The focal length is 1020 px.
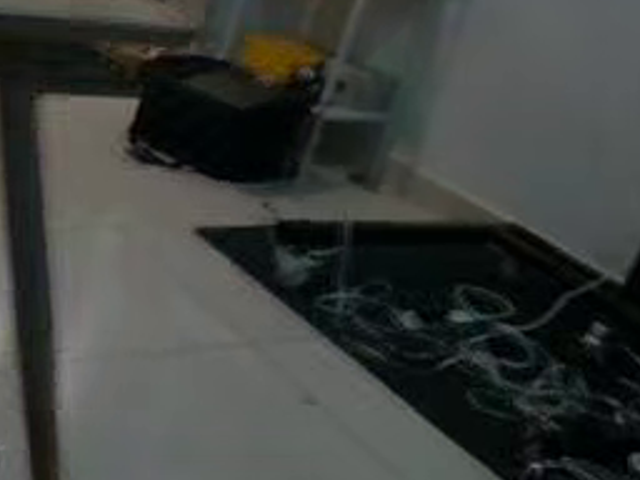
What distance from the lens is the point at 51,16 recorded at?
85.6 centimetres

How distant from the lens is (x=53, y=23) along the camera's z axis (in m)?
0.86

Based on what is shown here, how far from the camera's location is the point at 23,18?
2.766ft

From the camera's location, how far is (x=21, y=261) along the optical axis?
39.42 inches
